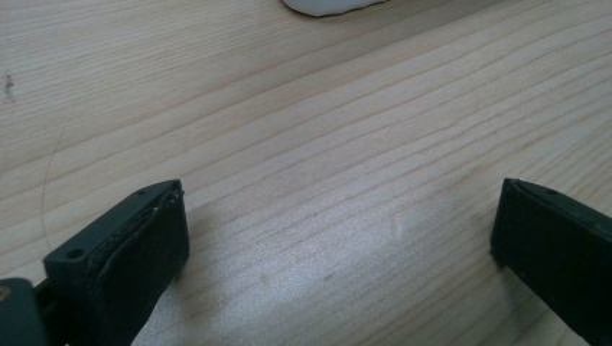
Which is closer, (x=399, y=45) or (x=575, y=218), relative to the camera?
(x=575, y=218)

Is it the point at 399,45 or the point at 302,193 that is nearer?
the point at 302,193

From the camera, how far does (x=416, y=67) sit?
138 mm

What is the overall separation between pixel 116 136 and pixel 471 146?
13.7cm

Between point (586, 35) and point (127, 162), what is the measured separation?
212 millimetres

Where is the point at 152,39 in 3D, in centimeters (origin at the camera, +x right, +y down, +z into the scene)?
(-6.9, -6.0, 14.0)

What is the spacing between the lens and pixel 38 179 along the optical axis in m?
0.111

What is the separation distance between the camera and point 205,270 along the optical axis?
3.97 inches

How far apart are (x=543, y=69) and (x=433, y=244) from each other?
101 millimetres

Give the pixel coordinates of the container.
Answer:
(328,7)

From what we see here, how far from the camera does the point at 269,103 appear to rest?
0.417 ft

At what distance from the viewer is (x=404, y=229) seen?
0.108m

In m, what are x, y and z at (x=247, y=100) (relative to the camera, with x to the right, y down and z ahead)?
(-0.024, -0.030, 0.127)

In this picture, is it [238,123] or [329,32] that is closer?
[238,123]

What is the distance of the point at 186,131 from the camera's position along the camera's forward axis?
120mm

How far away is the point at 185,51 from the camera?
13.7cm

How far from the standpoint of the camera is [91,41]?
139 millimetres
